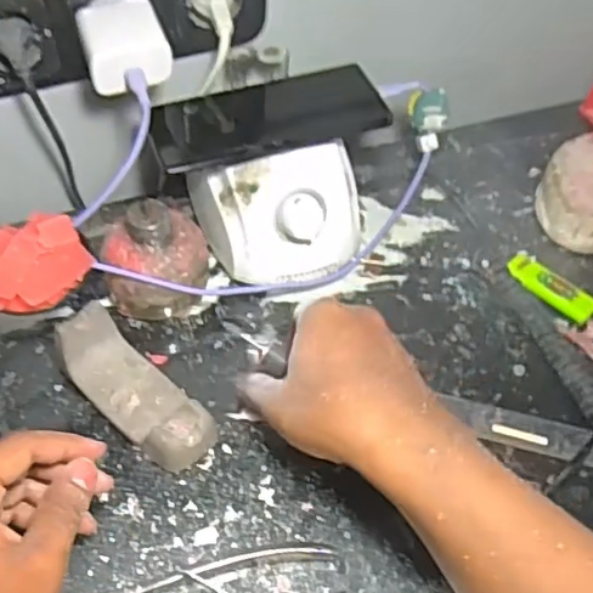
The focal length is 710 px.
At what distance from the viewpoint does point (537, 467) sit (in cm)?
46.2

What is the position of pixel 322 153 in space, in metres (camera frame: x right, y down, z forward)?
(0.014, -0.093, 0.527)

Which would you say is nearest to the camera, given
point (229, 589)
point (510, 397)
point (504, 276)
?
point (229, 589)

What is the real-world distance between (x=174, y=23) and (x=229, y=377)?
9.72 inches

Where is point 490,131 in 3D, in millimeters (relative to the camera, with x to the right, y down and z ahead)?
(160, -133, 679)

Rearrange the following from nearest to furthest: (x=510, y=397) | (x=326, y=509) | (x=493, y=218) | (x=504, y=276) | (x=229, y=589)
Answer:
(x=229, y=589)
(x=326, y=509)
(x=510, y=397)
(x=504, y=276)
(x=493, y=218)

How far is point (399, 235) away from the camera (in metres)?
0.59

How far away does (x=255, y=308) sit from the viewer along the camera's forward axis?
53.4cm

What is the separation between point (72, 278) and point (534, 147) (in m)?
0.43

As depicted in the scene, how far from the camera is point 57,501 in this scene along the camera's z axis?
33.0 centimetres

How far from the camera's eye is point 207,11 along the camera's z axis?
20.95 inches

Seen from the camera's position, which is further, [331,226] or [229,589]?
[331,226]

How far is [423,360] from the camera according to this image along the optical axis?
0.51 metres

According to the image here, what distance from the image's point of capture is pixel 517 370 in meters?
0.51

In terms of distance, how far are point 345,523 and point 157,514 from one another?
4.54 inches

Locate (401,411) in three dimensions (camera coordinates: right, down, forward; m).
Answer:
(0.051, 0.058, 0.361)

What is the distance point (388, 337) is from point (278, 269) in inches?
5.26

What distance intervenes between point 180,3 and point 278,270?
0.635 ft

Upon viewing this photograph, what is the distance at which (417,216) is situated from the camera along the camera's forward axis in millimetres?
604

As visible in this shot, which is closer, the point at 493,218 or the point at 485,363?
the point at 485,363

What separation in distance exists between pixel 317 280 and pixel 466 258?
0.374ft

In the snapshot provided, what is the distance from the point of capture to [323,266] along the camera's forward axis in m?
0.53

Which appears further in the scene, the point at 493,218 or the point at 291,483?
the point at 493,218
